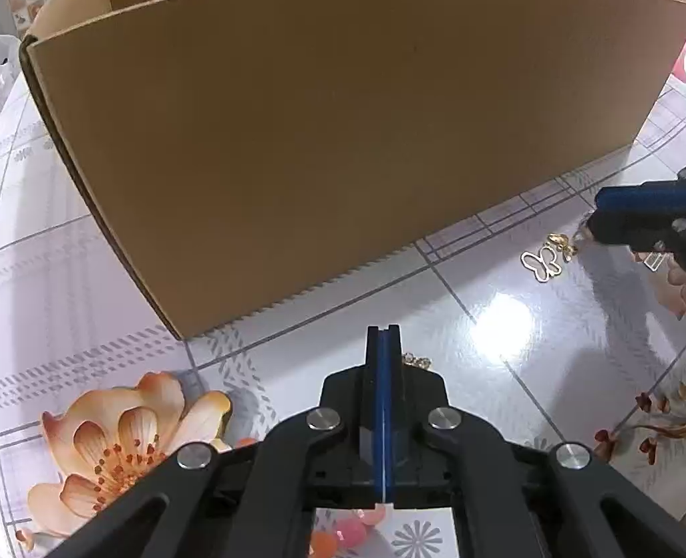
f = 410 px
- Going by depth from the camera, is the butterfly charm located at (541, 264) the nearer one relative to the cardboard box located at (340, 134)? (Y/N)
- N.
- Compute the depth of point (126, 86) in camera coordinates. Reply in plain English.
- Point (126, 86) sits 2.5 inches from the camera.
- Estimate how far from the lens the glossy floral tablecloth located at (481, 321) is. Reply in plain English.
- The glossy floral tablecloth located at (481, 321) lies at roughly 6.0 inches from the camera.
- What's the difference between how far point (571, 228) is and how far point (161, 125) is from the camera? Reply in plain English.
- Along the optical axis, point (571, 228) lies beyond point (161, 125) by 4.1 inches.
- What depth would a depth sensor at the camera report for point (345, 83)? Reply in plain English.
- Looking through the camera, point (345, 83) is about 3.5 inches away.
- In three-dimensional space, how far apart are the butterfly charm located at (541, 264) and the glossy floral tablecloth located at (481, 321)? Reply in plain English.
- A straight line from the butterfly charm located at (541, 264) to the glossy floral tablecloth located at (481, 321) would be 1.7 inches long.
